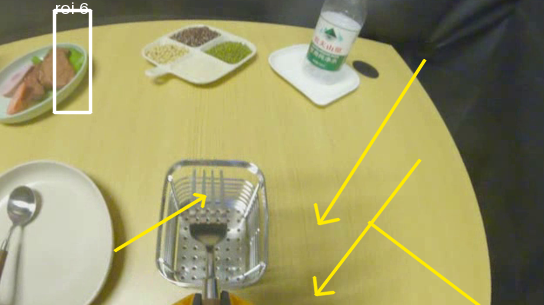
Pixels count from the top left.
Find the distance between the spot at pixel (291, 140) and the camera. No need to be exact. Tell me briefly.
That's 0.38 metres.
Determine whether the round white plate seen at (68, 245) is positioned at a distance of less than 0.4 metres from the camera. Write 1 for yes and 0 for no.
1
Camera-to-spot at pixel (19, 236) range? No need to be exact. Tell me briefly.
I'd say 0.21 metres.
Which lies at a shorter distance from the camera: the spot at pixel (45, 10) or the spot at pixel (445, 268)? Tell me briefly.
The spot at pixel (445, 268) is closer.
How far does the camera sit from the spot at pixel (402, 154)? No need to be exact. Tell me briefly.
It's roughly 0.41 metres from the lens.
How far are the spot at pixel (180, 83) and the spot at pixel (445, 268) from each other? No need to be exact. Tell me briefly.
Roughly 0.49 metres.
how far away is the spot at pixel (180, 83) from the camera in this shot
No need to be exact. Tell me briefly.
That's 0.41 metres.
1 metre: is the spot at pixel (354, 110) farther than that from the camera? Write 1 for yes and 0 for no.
0
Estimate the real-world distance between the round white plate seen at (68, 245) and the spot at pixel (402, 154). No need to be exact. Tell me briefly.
About 0.46 metres apart.
